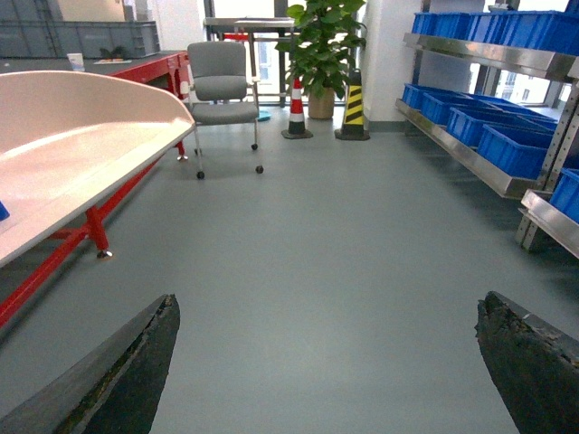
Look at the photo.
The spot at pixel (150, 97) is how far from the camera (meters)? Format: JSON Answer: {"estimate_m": 0.37}
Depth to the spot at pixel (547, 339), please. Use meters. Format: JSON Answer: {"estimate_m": 0.08}
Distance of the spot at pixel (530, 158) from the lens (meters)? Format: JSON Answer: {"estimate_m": 1.78}
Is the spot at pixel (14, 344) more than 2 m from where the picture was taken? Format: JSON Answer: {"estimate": false}
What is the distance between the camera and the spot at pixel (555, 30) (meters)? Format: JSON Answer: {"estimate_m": 1.54}
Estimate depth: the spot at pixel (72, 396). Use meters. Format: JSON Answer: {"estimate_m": 0.06}
